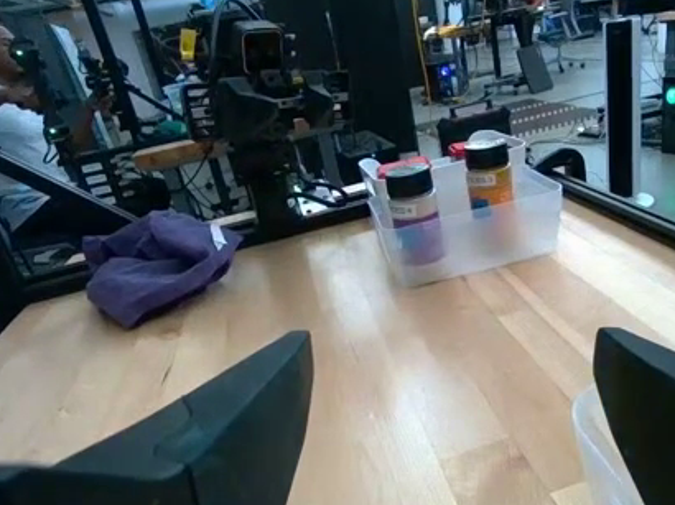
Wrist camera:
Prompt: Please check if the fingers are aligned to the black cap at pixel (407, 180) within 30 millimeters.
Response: no

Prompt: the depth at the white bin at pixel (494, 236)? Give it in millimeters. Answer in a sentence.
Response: The depth at the white bin at pixel (494, 236) is 537 millimeters.

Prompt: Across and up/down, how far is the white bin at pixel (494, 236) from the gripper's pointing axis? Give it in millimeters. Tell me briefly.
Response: It's 85 millimeters to the right and 107 millimeters down.

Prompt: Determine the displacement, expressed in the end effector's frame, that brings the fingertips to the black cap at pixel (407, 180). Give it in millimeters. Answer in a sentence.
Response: Move the gripper 4 millimeters to the left, 48 millimeters down and 404 millimeters forward.

